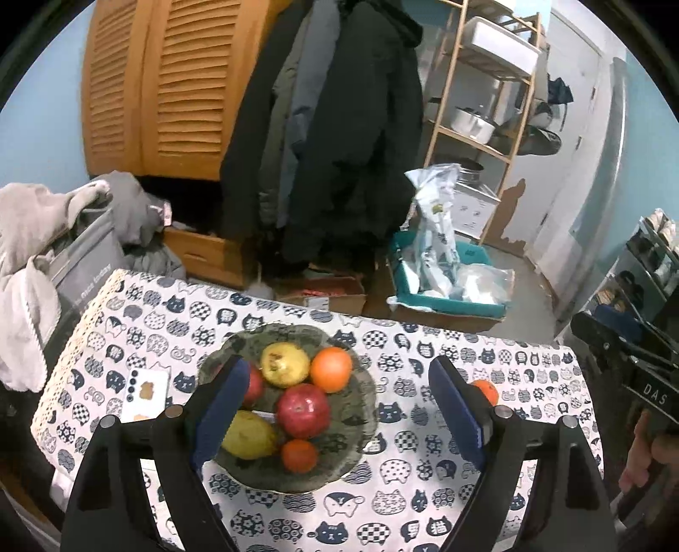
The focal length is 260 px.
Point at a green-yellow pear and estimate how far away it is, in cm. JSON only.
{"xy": [249, 435], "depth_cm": 25.1}
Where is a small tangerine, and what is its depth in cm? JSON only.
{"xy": [299, 456], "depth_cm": 25.5}
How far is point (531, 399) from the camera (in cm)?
40.2
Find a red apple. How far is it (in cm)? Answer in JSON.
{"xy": [302, 410], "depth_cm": 28.5}
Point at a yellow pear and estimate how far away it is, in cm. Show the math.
Position in the image: (283, 365)
Edges: (259, 365), (310, 365)
Apparent span = 310 - 259 = 51 px
Real span ≈ 6.6 cm
Distance = focal length · real span / apparent span = 260 · 6.6 / 51 = 33.6 cm
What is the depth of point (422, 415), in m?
0.344
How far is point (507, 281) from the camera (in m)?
0.588
